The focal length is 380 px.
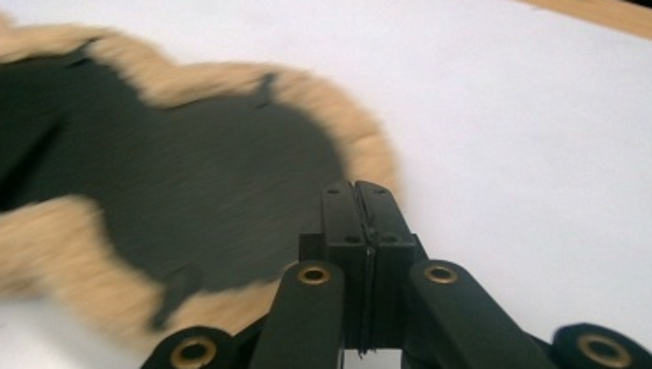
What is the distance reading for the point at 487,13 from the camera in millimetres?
280

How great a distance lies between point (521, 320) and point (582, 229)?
0.058 meters

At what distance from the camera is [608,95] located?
0.760ft

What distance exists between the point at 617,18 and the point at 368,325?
353 mm

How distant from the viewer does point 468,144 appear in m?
0.198

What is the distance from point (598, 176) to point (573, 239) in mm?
46

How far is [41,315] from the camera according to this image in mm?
110

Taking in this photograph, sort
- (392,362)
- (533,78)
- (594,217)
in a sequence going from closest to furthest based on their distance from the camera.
1. (392,362)
2. (594,217)
3. (533,78)

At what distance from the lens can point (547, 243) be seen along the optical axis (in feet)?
0.544

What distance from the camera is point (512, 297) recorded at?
14.9 cm

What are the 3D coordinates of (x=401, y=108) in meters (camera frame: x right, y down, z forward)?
(0.041, -0.042, 0.210)

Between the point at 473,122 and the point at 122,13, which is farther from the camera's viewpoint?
the point at 122,13

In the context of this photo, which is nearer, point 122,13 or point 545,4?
point 122,13

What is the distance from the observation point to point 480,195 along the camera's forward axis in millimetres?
178

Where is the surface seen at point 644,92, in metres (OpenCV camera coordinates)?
(0.195, -0.056, 0.237)

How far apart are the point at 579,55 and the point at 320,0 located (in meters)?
0.179

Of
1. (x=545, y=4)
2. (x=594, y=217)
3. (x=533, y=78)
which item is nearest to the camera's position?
(x=594, y=217)

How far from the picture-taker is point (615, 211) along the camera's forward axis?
17.9 cm

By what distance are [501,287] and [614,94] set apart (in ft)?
0.538

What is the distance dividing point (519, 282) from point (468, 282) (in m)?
0.103

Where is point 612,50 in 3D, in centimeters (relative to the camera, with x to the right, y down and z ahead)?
(19.5, -9.2, 26.3)

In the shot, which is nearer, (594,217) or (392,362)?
(392,362)

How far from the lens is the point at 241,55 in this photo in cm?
22.8
